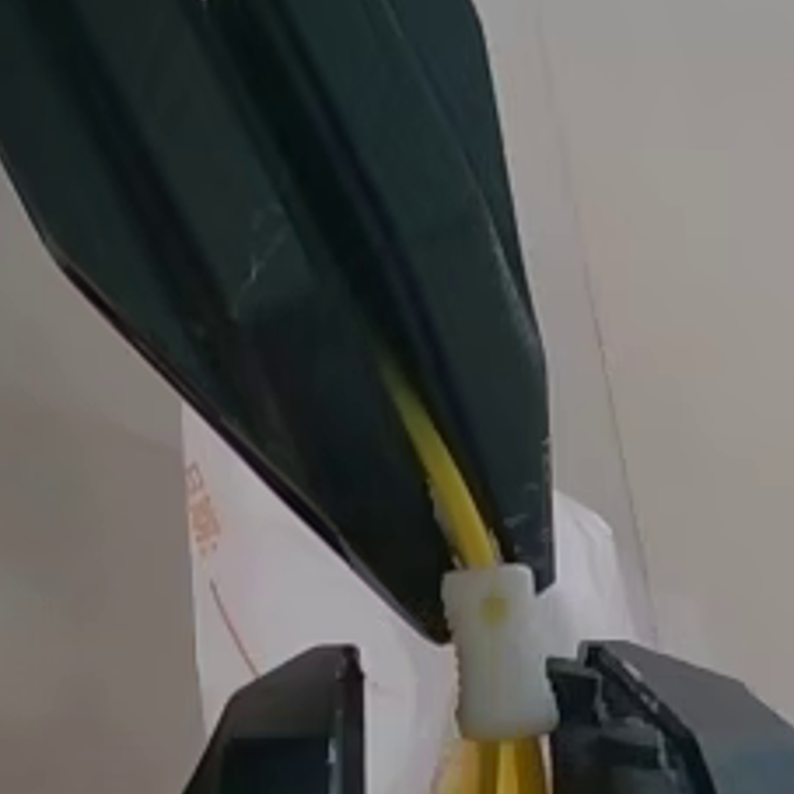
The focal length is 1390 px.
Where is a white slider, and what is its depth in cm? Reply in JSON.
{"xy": [494, 648], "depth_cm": 9.1}
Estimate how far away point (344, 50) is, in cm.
9.5
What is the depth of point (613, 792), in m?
0.076
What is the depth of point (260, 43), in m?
0.096
